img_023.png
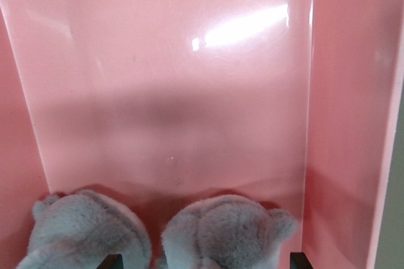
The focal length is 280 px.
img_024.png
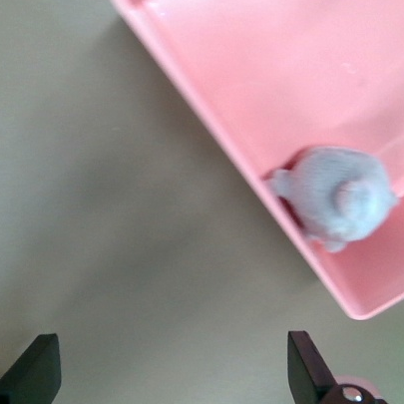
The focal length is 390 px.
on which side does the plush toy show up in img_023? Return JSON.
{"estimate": "left"}
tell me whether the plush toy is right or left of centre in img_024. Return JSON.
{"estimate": "right"}
